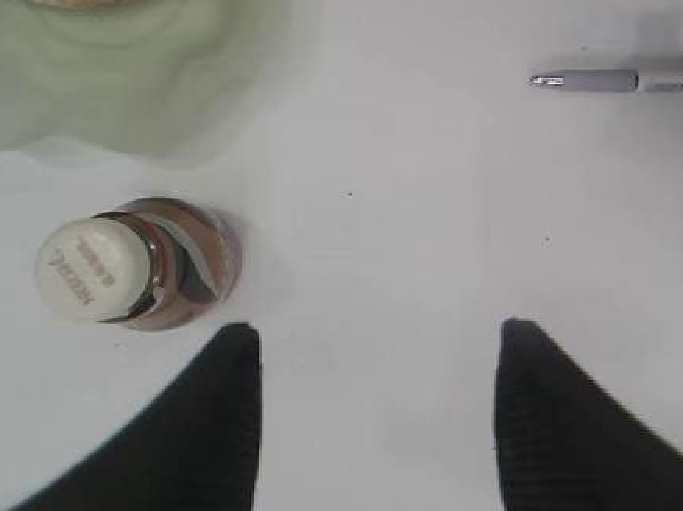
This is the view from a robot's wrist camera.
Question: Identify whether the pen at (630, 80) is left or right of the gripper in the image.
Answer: From what I can see, right.

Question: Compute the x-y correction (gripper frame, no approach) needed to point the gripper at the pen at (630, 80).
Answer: Move 13.7 centimetres right and 2.7 centimetres down.

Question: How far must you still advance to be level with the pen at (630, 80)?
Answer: About 29.9 centimetres.

